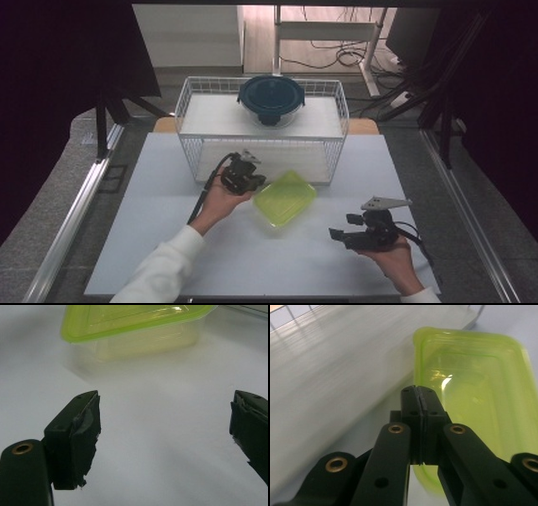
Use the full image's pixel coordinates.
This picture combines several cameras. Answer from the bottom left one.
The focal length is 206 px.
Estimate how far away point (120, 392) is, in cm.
21.5
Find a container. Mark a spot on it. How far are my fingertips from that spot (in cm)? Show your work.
Where the fingertips would meet: at (164, 404), depth ≈ 11.2 cm
Container: at (137, 308), depth ≈ 24.5 cm
Forward = object depth - fingertip depth = 24.5 - 11.2 = 13.3 cm
Right of the fingertips ≈ -2.1 cm
Down from the fingertips ≈ -10.7 cm
Straight-line distance = sqrt(forward^2 + right^2 + down^2) = sqrt(13.3^2 + (-2.1)^2 + (-10.7)^2) = 17.2 cm
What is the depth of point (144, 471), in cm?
17.0
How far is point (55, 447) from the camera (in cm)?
6.8
